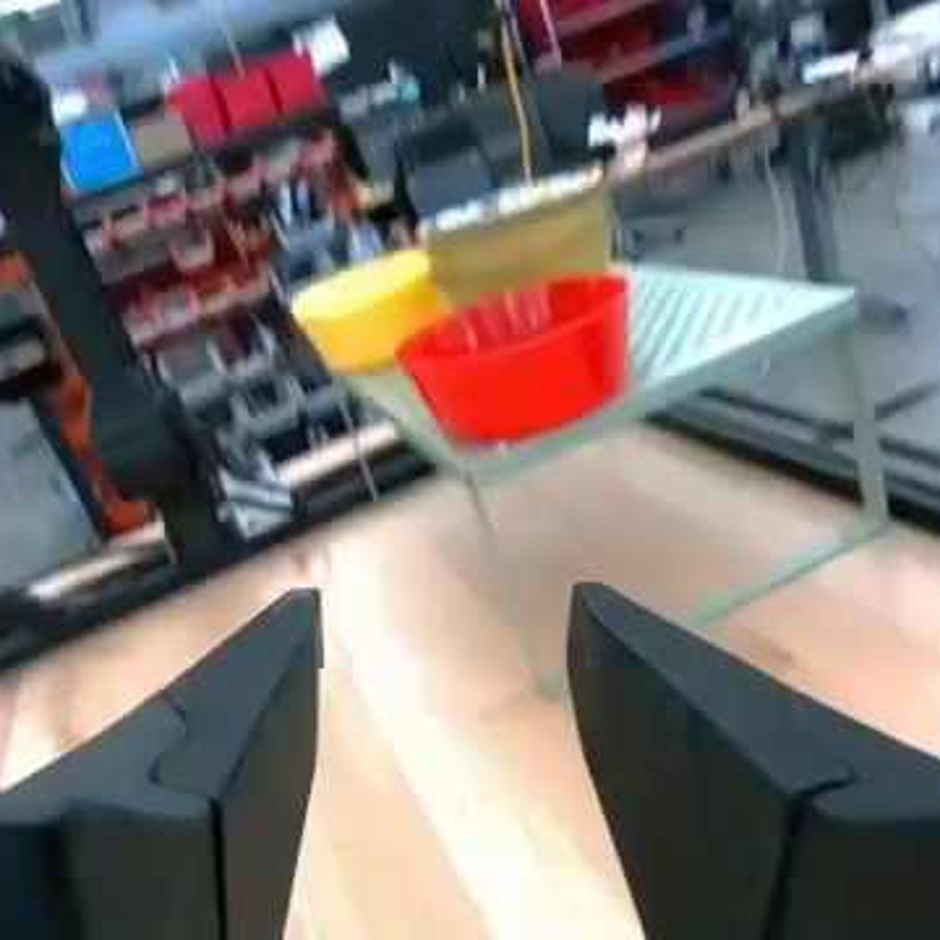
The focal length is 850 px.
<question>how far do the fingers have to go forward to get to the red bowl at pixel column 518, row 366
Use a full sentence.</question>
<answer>Counting only the direction the gripper points, the red bowl at pixel column 518, row 366 is ahead of the jaw tips by 27.3 centimetres.</answer>
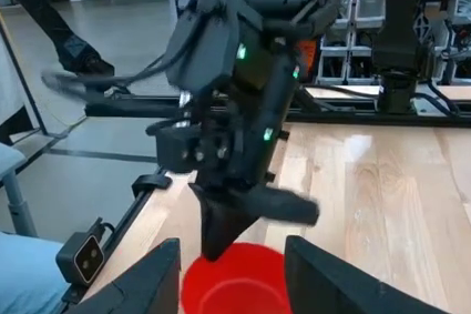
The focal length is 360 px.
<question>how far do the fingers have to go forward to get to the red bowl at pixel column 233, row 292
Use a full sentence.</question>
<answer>Counting only the direction the gripper points, the red bowl is ahead of the jaw tips by 21.6 centimetres.</answer>
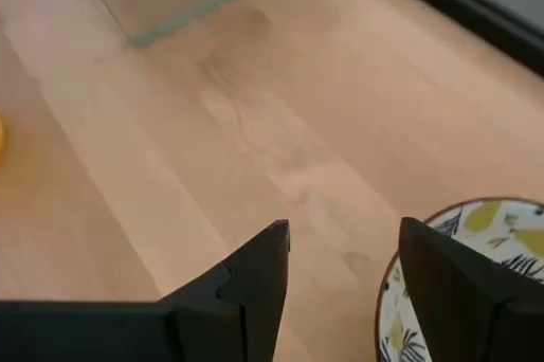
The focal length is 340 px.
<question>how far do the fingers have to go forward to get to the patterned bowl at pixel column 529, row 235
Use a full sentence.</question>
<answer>Counting only the direction the gripper points, the patterned bowl is ahead of the jaw tips by 4.9 centimetres.</answer>
